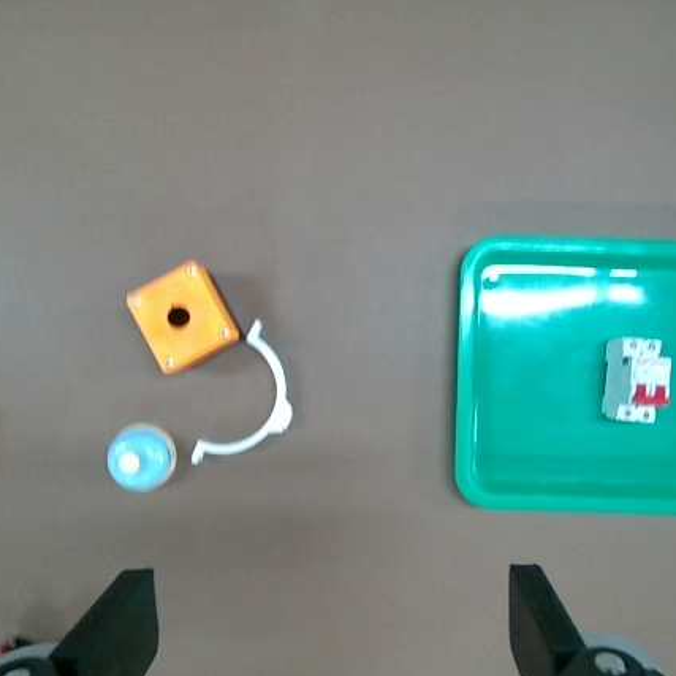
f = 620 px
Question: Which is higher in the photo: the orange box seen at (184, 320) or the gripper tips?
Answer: the orange box seen at (184, 320)

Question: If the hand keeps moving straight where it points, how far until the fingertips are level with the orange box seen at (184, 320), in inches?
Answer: 16.1

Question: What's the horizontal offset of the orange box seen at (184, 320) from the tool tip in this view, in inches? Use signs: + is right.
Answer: -6.2

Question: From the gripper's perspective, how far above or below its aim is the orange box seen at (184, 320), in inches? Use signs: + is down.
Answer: -1.8

